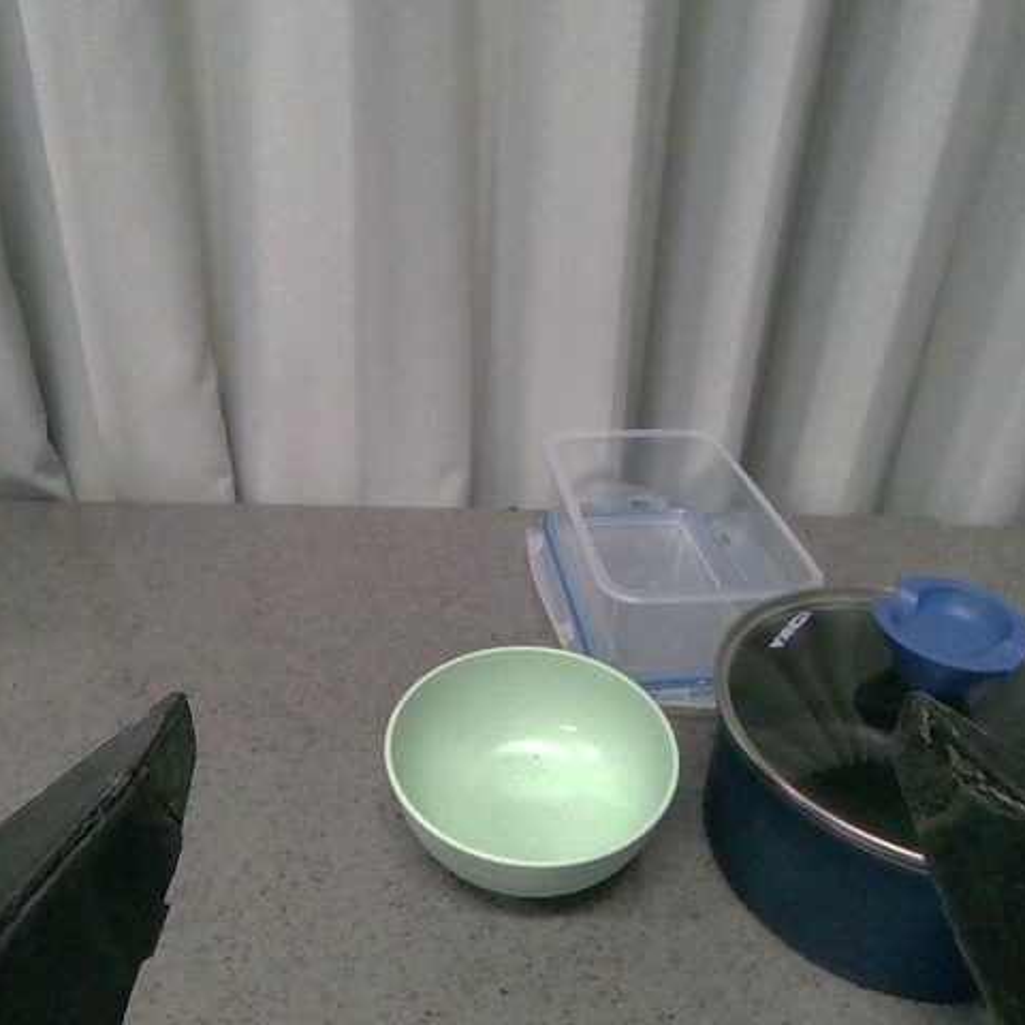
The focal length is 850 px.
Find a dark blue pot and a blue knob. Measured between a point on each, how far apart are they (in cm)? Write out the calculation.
Dark blue pot: pixel (842, 876), depth ≈ 32.4 cm
Blue knob: pixel (953, 628), depth ≈ 34.3 cm
Difference across the image ≈ 10.7 cm
Depth difference = 34.3 - 32.4 = 1.9 cm
Total distance = √(difference across the image² + depth difference²) = √(10.7² + 1.9²) = 10.9 cm
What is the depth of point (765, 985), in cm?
34.9
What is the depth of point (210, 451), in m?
0.67
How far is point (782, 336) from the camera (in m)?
0.66
